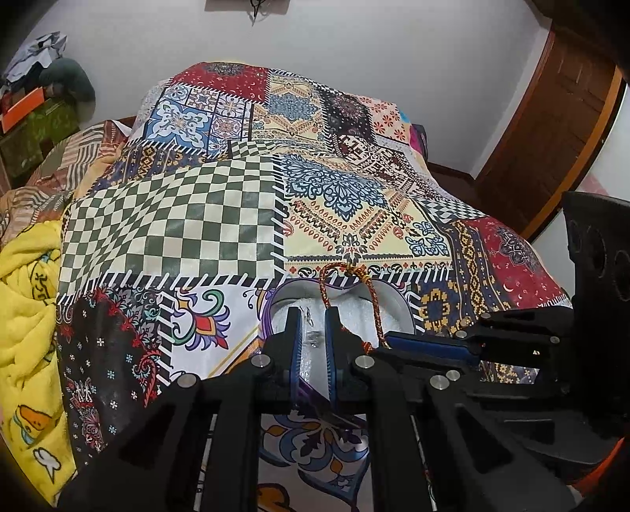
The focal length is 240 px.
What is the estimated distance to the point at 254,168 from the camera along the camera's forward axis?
223mm

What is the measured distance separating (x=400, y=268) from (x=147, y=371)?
0.21m

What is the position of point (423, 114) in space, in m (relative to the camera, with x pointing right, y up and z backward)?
(0.741, 0.962, -1.350)

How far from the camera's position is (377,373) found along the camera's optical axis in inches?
2.80

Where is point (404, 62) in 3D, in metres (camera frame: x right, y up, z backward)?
(0.523, 1.139, -1.030)

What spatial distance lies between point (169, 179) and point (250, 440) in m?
0.23

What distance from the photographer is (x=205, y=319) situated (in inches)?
5.45

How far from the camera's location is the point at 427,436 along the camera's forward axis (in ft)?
0.17

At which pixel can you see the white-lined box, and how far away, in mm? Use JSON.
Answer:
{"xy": [347, 311], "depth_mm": 163}

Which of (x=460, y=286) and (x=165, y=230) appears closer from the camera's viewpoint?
(x=165, y=230)

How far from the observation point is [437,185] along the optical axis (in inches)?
20.63

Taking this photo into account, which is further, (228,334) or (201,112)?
(201,112)

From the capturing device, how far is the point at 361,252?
198 mm

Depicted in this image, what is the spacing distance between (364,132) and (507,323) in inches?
21.90

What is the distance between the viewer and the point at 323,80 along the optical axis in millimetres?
1104

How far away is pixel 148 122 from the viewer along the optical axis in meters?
0.31

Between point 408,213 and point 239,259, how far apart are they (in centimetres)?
18.9

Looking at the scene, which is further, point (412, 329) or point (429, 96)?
point (429, 96)
